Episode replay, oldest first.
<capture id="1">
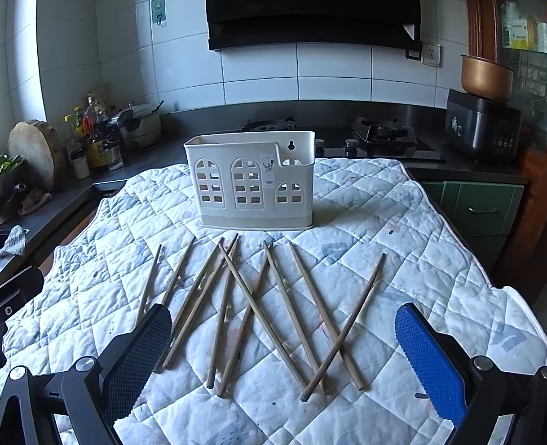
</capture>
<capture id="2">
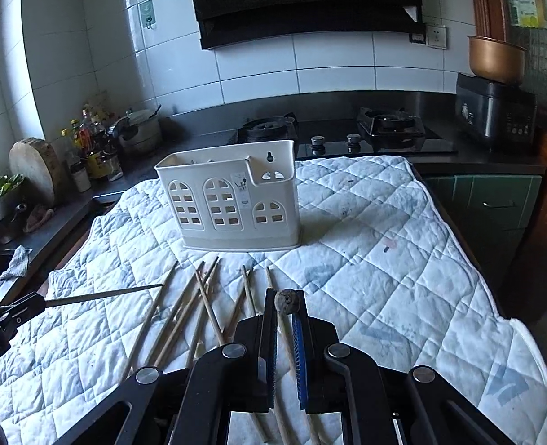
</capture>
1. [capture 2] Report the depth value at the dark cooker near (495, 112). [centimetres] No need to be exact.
59
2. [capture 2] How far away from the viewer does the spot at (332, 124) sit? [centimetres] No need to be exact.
102
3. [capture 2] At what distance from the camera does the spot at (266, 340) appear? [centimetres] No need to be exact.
8
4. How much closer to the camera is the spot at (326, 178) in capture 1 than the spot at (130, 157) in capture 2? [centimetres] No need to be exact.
45
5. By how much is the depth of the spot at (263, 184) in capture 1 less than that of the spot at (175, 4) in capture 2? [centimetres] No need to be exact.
46
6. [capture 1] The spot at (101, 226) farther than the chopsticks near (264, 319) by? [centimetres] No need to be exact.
21
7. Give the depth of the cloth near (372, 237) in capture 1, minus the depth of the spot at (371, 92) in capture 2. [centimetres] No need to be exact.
-60
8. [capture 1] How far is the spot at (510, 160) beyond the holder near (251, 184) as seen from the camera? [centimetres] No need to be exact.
32
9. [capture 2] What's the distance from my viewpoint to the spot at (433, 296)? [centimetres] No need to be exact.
28
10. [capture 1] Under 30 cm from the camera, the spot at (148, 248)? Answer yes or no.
No.
